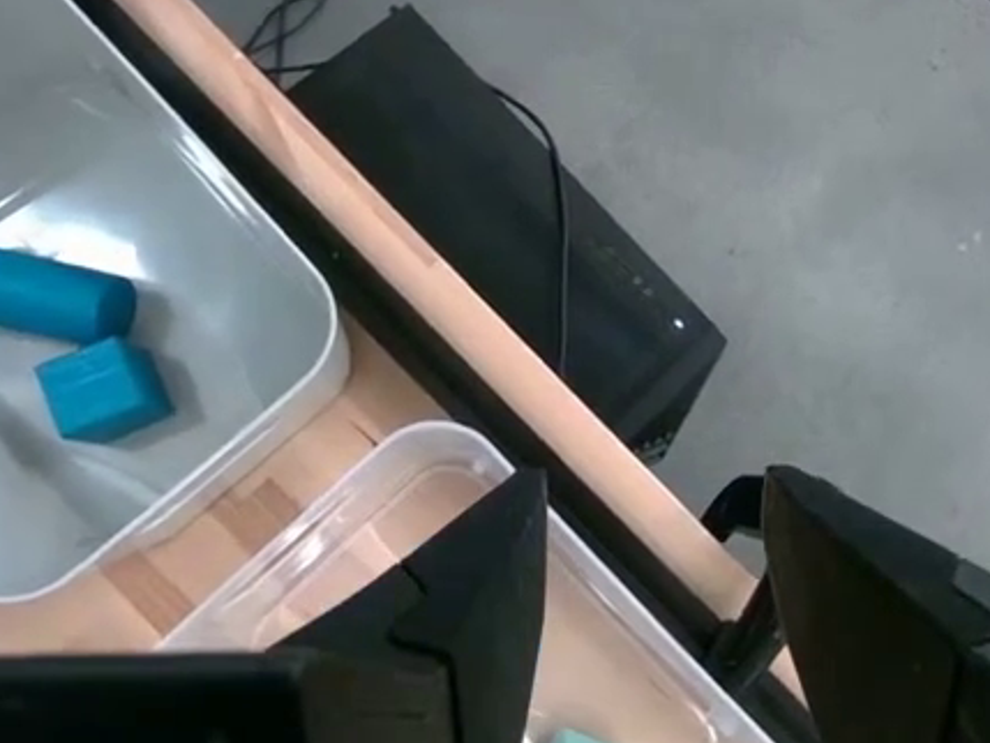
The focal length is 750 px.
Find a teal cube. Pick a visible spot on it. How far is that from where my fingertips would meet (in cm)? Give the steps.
Where the fingertips would meet: pixel (666, 498), depth ≈ 10.9 cm
Teal cube: pixel (105, 391), depth ≈ 27.7 cm
Forward = object depth − fingertip depth = 27.7 − 10.9 = 16.8 cm
Right of the fingertips ≈ -19.3 cm
Down from the fingertips ≈ -1.1 cm
Distance = √(forward² + right² + down²) = √(16.8² + (-19.3)² + (-1.1)²) = 25.6 cm
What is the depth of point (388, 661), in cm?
5.7
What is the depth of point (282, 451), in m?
0.32
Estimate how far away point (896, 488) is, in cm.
125.5
